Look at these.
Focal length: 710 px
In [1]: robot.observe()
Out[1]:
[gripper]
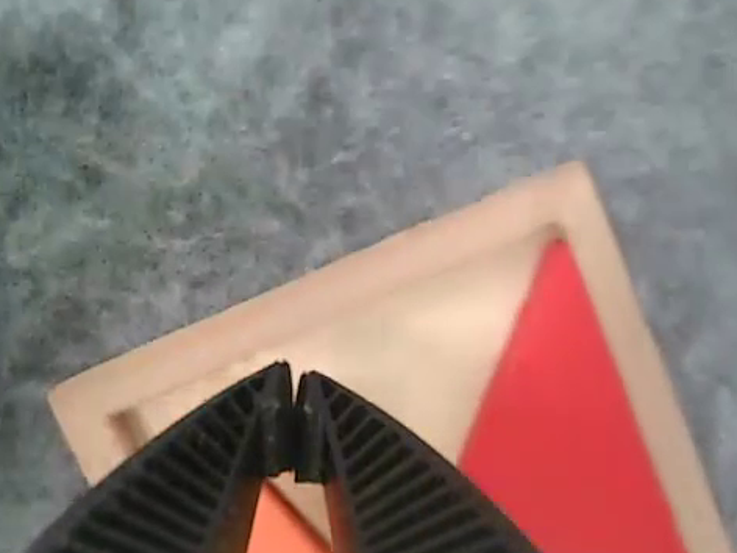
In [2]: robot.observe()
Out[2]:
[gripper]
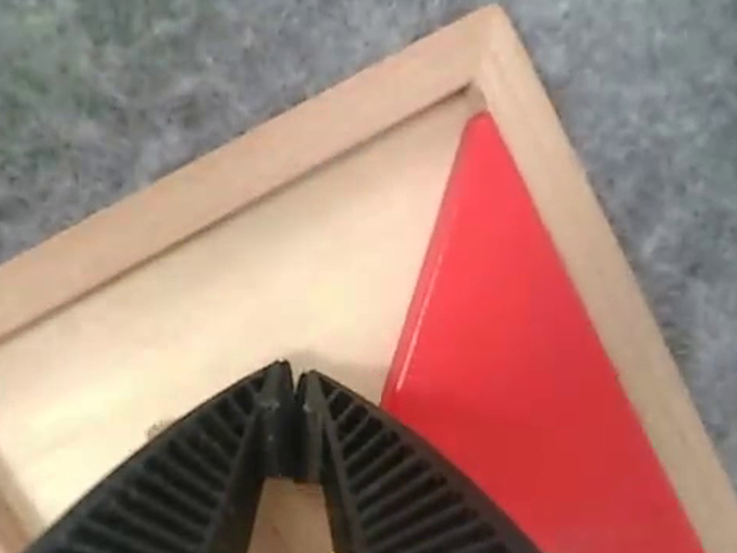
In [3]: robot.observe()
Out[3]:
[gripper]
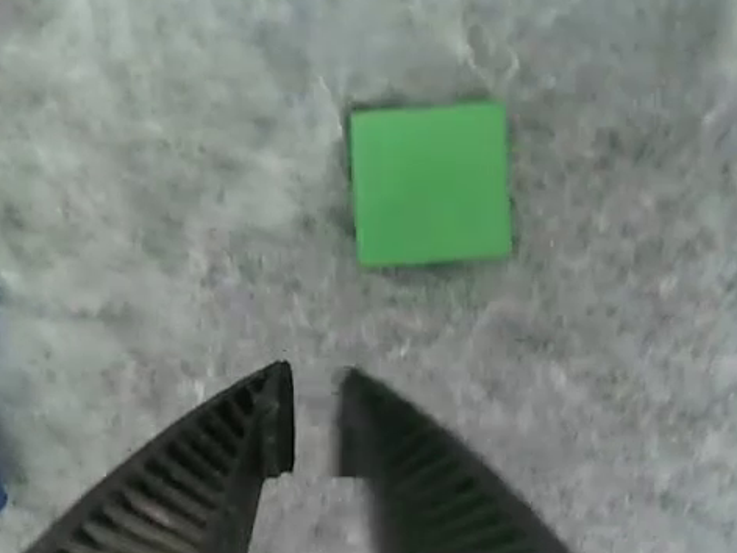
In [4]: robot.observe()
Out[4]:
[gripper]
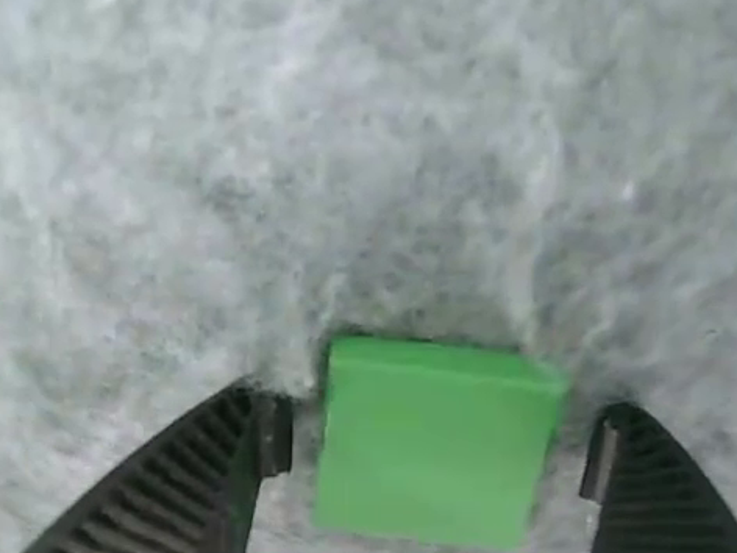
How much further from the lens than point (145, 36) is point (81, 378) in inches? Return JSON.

{"estimate_in": 1.1}

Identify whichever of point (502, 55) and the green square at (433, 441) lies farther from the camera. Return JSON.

{"estimate": "green square at (433, 441)"}

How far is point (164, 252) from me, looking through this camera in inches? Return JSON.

{"estimate_in": 4.1}

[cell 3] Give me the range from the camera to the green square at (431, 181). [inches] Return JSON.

{"estimate_in": 6.5}

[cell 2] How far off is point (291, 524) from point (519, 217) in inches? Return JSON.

{"estimate_in": 2.6}

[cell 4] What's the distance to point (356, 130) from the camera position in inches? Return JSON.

{"estimate_in": 3.7}

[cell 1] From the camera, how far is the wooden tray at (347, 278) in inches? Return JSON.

{"estimate_in": 6.0}

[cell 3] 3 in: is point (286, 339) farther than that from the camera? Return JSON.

{"estimate": true}

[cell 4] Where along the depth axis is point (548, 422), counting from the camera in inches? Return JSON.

{"estimate_in": 4.3}

